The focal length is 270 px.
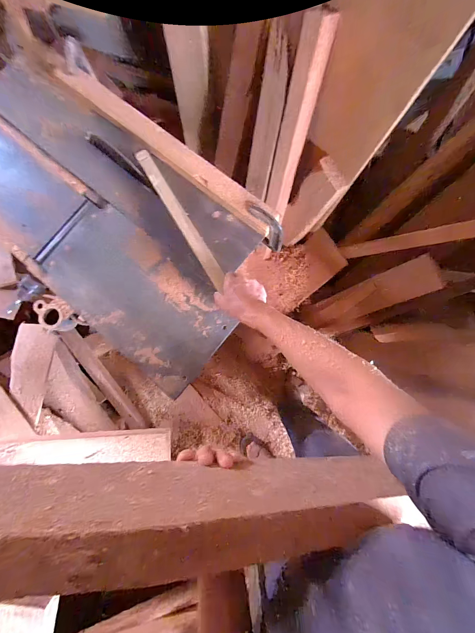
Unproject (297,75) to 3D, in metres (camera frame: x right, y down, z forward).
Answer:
(0.143, -0.570, 0.638)

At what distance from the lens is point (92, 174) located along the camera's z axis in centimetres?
74.1

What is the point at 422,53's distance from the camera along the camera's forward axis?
0.525 metres

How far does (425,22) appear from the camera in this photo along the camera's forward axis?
1.632ft

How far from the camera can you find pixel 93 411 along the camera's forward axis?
43.12 inches

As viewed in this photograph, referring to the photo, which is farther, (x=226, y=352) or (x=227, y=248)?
(x=226, y=352)

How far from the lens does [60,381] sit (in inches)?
39.78

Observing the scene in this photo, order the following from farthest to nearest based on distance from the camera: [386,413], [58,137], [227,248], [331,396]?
1. [58,137]
2. [227,248]
3. [331,396]
4. [386,413]

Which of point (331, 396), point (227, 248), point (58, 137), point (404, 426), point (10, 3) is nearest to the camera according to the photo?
point (404, 426)

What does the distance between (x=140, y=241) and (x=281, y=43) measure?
1.849 ft

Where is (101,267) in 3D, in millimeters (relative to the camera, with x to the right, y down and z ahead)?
(-353, -128, 699)

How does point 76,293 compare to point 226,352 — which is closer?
point 76,293

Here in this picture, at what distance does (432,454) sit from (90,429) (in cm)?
117.2

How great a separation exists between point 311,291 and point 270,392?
515 mm

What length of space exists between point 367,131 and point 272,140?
24.7 cm

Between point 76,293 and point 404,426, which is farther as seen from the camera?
point 76,293

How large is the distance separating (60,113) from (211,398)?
3.743ft

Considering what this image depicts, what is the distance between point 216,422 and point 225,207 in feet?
3.135

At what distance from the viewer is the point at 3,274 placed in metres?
1.118

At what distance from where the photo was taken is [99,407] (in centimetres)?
112.0

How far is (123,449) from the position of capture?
838 millimetres

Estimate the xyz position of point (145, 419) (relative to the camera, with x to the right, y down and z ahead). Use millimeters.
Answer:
(-438, 490, 1285)

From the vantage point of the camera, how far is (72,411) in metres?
1.025
